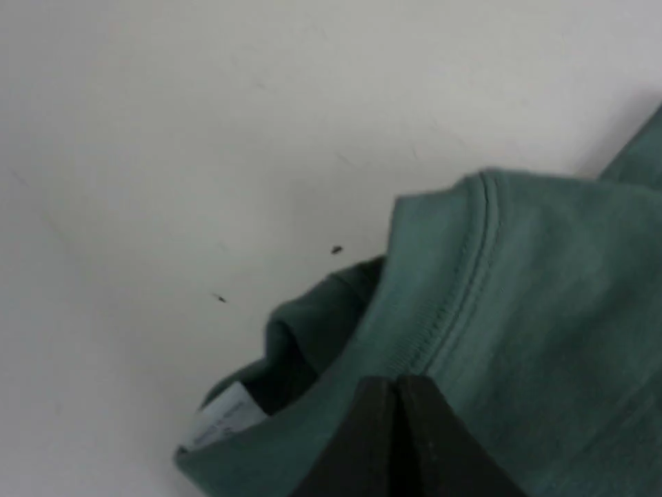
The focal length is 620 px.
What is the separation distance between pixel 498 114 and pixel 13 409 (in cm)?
20.8

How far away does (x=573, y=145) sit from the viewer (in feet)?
0.73

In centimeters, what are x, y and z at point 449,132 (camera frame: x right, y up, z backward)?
(4.6, 4.5, -24.1)

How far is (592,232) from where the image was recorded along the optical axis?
185 millimetres

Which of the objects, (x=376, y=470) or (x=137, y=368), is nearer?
(x=376, y=470)

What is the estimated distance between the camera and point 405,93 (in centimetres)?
25.7

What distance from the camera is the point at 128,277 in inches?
9.74

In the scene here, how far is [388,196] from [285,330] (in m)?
0.07

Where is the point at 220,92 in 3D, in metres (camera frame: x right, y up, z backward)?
(-0.049, 0.070, -0.288)

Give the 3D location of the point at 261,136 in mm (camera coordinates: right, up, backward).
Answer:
(-29, 47, -267)

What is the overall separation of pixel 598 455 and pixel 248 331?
4.65 inches

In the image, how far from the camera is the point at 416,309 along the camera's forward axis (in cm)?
16.7

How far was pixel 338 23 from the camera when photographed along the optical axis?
290mm

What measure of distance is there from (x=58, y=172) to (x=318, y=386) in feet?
0.62

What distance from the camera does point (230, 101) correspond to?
0.927ft

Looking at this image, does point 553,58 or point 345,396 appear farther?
point 553,58

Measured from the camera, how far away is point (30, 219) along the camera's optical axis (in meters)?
0.28

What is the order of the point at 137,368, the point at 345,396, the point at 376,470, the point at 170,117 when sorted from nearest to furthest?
the point at 376,470
the point at 345,396
the point at 137,368
the point at 170,117

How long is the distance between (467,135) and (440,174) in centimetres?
2.0

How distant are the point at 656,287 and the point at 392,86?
0.439 feet

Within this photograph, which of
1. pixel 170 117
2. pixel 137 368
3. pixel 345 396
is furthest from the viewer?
pixel 170 117

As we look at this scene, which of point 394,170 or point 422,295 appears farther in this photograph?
point 394,170

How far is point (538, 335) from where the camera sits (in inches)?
7.06
